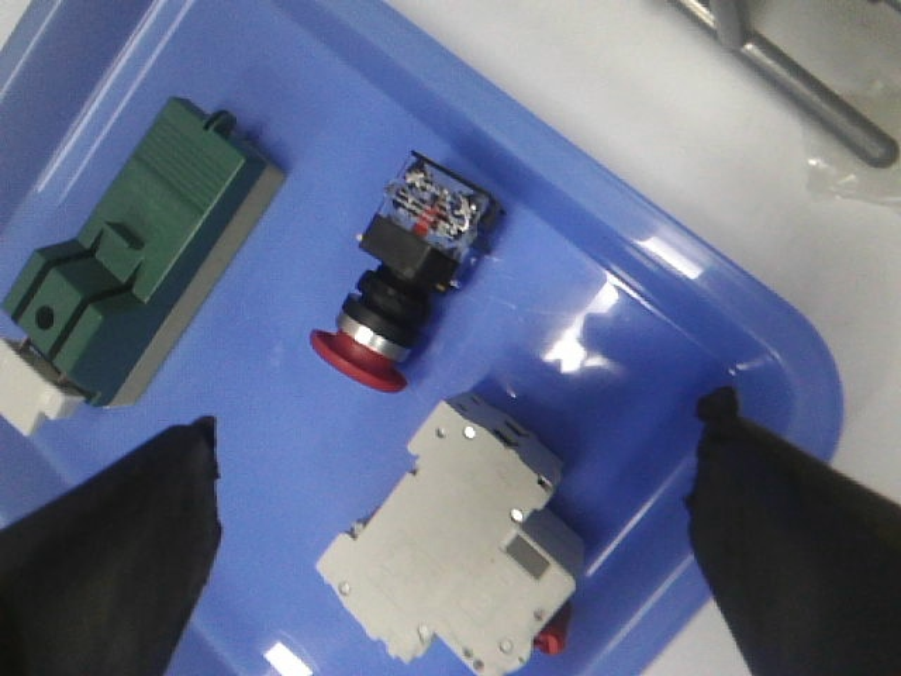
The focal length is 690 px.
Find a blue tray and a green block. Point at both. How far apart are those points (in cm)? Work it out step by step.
Blue tray: pixel (599, 320), depth ≈ 24.1 cm
Green block: pixel (104, 302), depth ≈ 25.1 cm
Difference across the image ≈ 17.7 cm
Depth difference = 25.1 - 24.1 = 1.0 cm
Distance = √(difference across the image² + depth difference²) = √(17.7² + 1.0²) = 17.7 cm
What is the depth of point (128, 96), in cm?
29.9
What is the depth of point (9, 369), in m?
0.264
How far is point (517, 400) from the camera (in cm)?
24.9
